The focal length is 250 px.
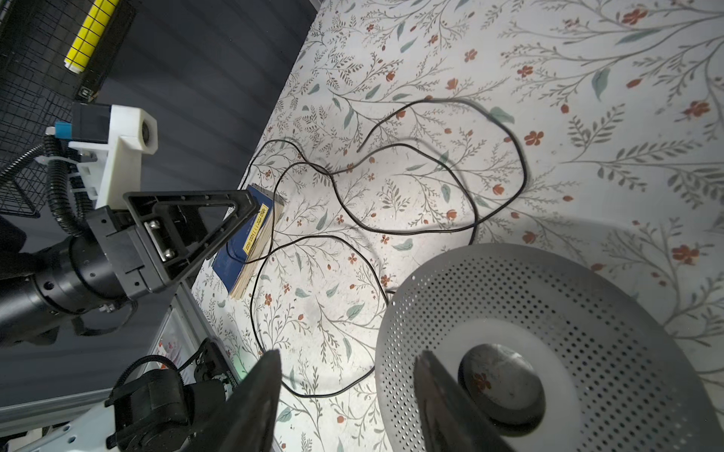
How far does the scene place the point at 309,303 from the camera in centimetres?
38.3

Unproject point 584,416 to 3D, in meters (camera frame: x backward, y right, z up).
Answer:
(-0.155, 0.144, -0.112)

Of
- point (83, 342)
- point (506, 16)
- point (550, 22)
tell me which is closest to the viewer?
point (550, 22)

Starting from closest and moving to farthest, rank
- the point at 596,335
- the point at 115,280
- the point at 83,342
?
the point at 596,335
the point at 115,280
the point at 83,342

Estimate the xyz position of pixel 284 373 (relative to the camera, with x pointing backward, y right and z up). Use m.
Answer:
(-0.375, -0.094, -0.212)

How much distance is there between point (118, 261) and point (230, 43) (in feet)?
1.699

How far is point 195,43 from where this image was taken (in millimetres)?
485

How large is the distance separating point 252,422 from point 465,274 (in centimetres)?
18.9

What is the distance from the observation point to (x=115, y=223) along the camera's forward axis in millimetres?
174

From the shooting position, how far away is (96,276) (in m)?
0.188

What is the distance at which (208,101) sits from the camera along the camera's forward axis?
0.533 m

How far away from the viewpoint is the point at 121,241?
173 millimetres

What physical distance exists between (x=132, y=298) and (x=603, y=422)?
309 millimetres

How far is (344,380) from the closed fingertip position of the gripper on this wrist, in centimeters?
26.5

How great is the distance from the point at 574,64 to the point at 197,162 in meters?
0.639

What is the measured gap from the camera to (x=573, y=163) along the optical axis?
24.3 cm

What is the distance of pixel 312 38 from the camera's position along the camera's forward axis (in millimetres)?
555

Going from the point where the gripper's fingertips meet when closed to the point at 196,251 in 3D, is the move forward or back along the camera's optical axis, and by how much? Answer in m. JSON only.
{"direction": "forward", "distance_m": 0.093}

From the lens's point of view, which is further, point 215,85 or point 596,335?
point 215,85

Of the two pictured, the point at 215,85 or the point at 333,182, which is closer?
the point at 333,182

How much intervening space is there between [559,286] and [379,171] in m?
0.245

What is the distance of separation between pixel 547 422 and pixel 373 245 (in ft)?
0.736

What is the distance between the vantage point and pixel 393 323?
0.235 m

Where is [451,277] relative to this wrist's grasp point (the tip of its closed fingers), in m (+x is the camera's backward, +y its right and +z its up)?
(-0.124, 0.089, 0.005)

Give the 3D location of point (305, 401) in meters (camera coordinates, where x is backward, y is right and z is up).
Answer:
(-0.344, -0.059, -0.230)

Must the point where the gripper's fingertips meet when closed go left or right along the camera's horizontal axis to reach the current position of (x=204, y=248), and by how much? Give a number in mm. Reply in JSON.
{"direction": "left", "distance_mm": 107}

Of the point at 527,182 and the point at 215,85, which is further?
the point at 215,85
